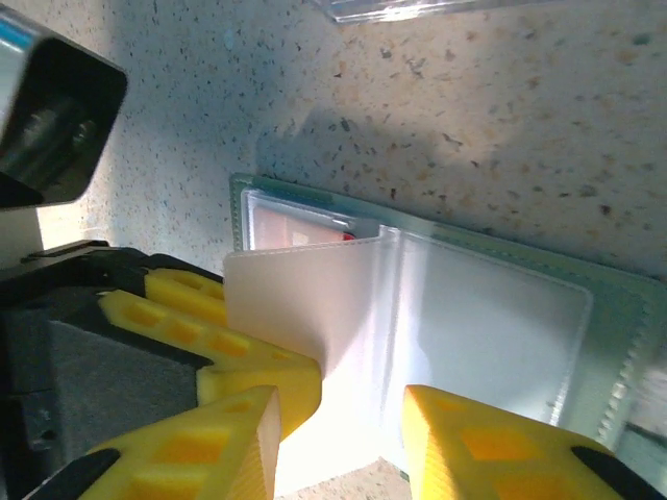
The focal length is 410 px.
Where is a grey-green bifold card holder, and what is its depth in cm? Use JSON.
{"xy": [399, 299], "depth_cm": 13.4}
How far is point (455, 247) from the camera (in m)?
0.118
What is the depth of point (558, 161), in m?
0.098
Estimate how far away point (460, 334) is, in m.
0.122
